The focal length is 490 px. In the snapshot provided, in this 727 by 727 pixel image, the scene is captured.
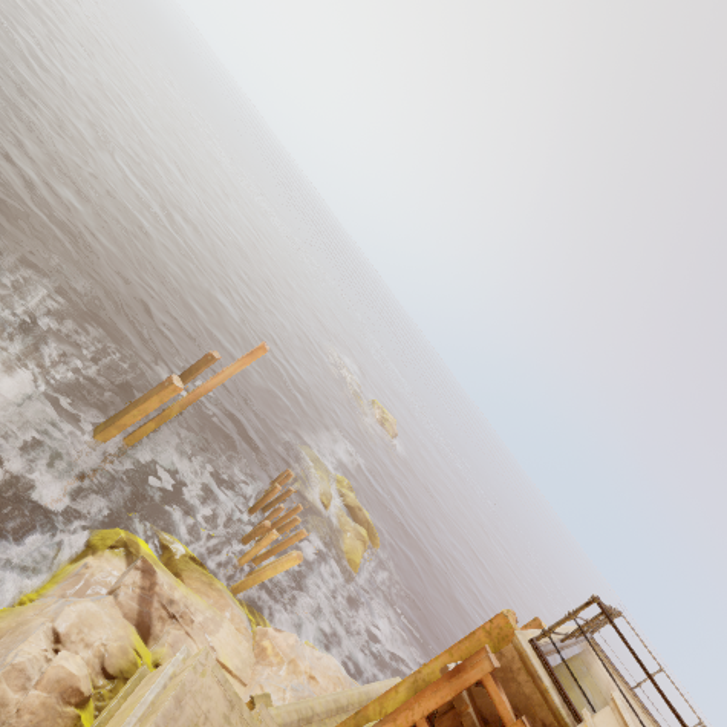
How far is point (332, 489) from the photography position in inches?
1089

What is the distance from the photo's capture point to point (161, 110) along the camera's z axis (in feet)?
198

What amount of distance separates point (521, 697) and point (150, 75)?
283ft

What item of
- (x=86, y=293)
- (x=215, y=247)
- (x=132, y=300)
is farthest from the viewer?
(x=215, y=247)

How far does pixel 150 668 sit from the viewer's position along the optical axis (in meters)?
10.0

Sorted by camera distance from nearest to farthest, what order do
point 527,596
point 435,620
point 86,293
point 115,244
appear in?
point 86,293
point 115,244
point 435,620
point 527,596

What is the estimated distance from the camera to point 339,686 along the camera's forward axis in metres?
13.3

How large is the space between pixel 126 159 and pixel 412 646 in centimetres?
3678

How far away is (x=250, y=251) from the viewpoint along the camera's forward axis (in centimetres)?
5304

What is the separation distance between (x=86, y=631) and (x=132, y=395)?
1069cm

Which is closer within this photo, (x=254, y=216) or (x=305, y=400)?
(x=305, y=400)

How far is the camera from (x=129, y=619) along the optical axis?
410 inches

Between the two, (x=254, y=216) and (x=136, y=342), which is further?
(x=254, y=216)

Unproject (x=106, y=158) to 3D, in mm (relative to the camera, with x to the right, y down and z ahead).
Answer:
(-16948, -13698, 32329)

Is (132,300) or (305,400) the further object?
(305,400)

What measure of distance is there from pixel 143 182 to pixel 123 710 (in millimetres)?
35370

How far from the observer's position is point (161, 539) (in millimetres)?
14297

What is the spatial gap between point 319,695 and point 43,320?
14325mm

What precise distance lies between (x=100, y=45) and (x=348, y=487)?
186ft

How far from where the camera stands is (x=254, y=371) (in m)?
31.5

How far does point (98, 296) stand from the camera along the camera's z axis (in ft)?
69.1

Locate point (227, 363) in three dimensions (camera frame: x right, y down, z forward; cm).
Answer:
(-769, -14, 2846)

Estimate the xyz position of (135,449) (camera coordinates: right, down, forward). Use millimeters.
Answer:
(-7600, 2780, 17161)
